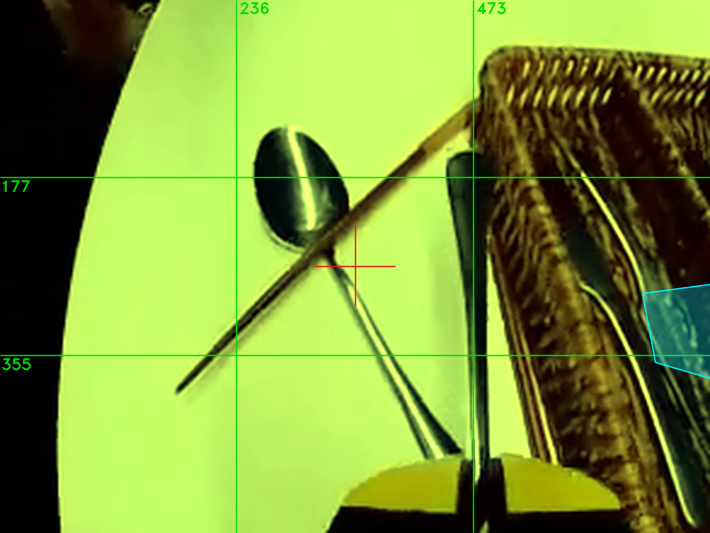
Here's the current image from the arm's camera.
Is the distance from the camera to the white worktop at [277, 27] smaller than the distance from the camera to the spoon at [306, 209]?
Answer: no
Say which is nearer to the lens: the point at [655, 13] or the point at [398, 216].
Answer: the point at [398, 216]
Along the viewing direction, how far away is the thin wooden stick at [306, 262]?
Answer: 23.7cm
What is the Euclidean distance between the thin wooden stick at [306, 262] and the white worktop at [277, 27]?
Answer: 20.3cm
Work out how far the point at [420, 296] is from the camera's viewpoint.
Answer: 23.0cm
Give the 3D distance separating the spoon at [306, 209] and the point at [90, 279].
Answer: 12.1cm
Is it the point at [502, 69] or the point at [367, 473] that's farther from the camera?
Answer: the point at [502, 69]
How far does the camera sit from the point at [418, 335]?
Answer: 22.0cm
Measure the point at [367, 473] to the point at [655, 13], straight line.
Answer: 43.7cm
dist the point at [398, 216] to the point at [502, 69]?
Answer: 9.7cm
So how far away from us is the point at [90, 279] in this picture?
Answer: 24.1cm
